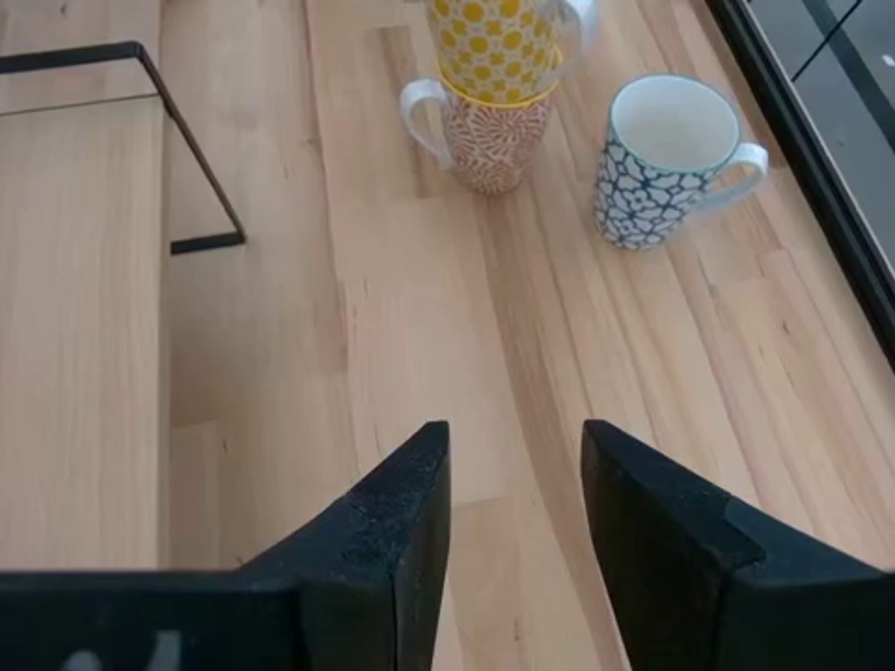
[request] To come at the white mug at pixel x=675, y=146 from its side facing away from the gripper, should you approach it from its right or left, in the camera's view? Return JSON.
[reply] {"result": "right"}
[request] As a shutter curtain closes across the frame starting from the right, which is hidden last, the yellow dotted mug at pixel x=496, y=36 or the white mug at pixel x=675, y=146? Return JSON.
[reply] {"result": "the yellow dotted mug"}
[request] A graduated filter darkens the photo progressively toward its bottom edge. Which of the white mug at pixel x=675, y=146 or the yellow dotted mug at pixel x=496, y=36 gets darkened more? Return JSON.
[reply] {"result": "the white mug"}
